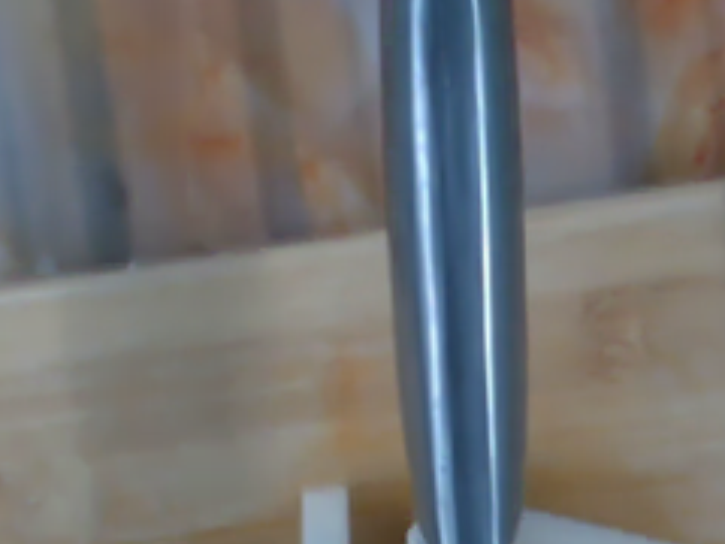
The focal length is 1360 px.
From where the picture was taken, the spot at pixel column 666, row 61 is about 12 inches away.
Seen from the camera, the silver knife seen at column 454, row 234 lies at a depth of 6 inches.
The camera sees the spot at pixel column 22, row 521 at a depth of 12 inches.
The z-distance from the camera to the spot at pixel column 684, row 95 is 12 inches.
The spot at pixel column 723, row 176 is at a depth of 12 inches.
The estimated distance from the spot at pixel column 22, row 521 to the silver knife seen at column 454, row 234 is 7 inches.
